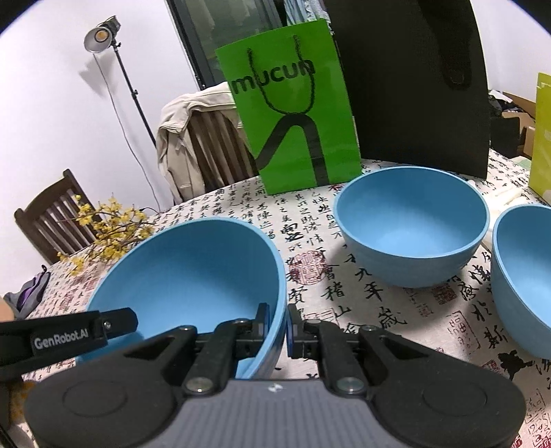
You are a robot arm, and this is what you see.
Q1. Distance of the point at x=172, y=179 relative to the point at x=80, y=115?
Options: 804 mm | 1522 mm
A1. 804 mm

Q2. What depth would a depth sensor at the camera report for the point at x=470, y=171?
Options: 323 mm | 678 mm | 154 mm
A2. 323 mm

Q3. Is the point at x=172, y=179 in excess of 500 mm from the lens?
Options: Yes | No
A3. Yes

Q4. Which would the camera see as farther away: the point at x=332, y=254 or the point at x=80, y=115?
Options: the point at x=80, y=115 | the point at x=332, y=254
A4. the point at x=80, y=115

